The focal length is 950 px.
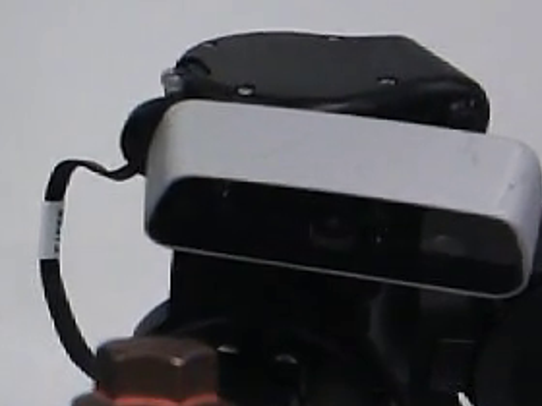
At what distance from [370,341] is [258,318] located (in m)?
0.028

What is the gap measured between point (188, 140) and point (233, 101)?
0.064 ft

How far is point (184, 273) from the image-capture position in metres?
0.218

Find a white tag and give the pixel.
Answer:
[49, 223]

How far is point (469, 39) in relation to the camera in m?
0.619

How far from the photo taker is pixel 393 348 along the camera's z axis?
0.875 ft

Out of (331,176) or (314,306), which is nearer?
(331,176)

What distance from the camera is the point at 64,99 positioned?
64.0cm

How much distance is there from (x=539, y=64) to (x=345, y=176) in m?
0.484

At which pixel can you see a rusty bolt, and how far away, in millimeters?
[144,379], 102 millimeters

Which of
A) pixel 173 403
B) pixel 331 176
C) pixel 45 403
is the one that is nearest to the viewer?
pixel 173 403

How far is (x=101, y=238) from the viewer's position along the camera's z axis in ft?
2.241

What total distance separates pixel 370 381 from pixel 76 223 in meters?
0.494

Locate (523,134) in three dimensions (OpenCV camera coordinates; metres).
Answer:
(0.159, -0.043, 0.645)

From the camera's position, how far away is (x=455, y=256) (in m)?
0.175

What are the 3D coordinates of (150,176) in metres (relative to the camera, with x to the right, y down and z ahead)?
(-0.023, -0.005, 0.183)

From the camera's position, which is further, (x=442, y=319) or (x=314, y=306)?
(x=442, y=319)

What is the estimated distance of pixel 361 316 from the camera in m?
0.222

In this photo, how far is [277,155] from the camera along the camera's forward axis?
174 millimetres
